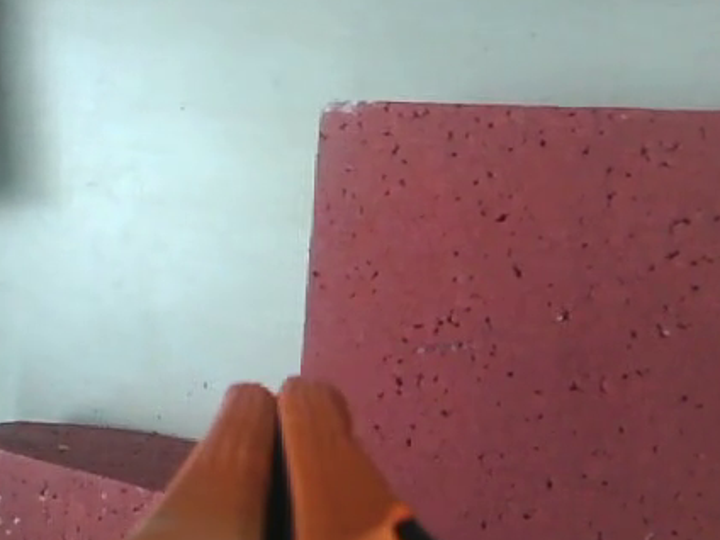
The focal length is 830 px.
Of the point at 478,235 and the point at 97,138, is the latter farther from the camera?
yep

In terms of distance to the camera, which is greater: the point at 467,39 or the point at 0,114? Reply in plain English.
The point at 0,114 is further away.

In this picture, how far from the camera is the point at 649,97? Reply in plain English.
Its depth is about 248 mm.

